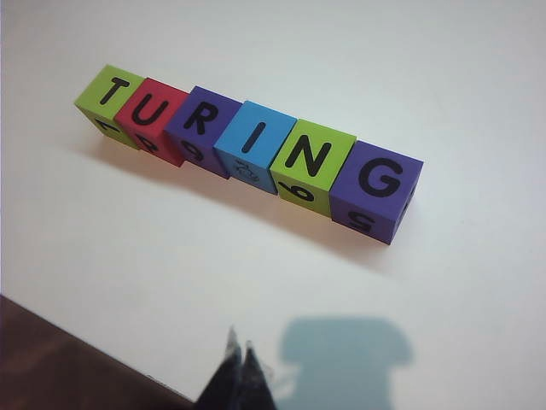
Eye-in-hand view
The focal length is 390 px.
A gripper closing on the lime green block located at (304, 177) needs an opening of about 4.9 cm.
